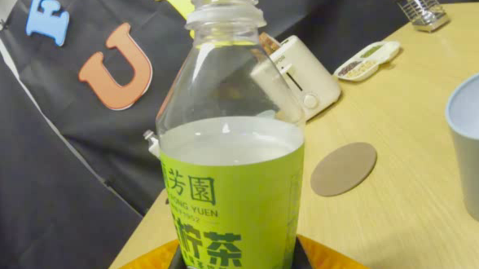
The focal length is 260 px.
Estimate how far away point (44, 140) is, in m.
0.87
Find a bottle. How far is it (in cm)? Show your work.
Position in the image: (230, 117)
Opposite edges: (159, 150), (303, 155)
Span in the image = √((303 − 159)² + (155 − 150)²) = 144 px
Actual span ≈ 5.5 cm
Depth = focal length × actual span ÷ span in the image = 260 × 5.5 ÷ 144 = 9.9 cm
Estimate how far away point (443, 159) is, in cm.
20.8
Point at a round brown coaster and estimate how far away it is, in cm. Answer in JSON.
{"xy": [343, 168], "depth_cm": 33.3}
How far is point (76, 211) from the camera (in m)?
0.84
